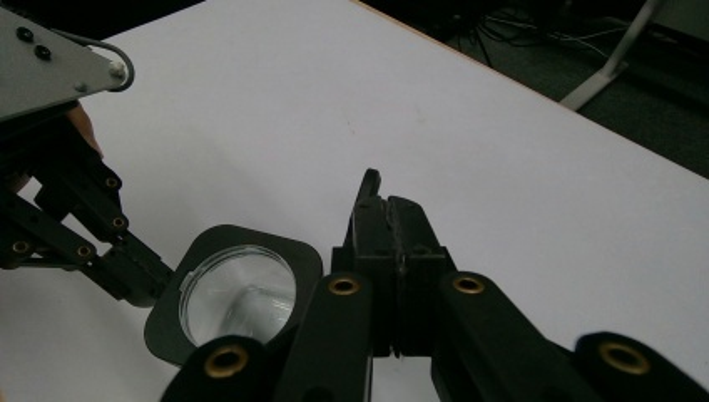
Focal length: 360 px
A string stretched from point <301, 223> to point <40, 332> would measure 0.192 metres.
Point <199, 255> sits 0.189 metres from the camera.
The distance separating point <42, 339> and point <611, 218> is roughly 0.439 metres.
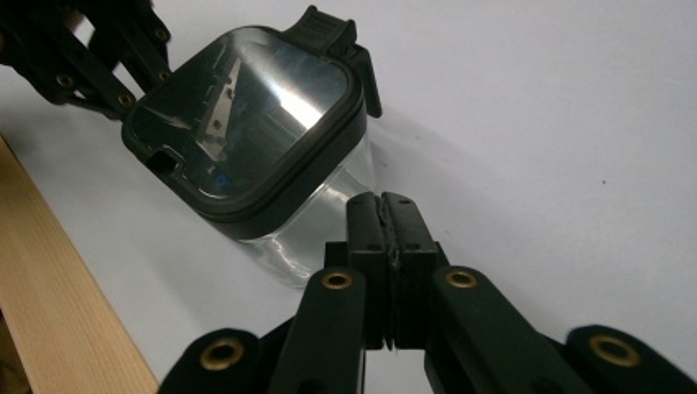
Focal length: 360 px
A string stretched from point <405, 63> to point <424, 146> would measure 0.072 metres.
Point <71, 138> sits 0.263 metres from the camera.
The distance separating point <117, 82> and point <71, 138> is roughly 0.143 metres.
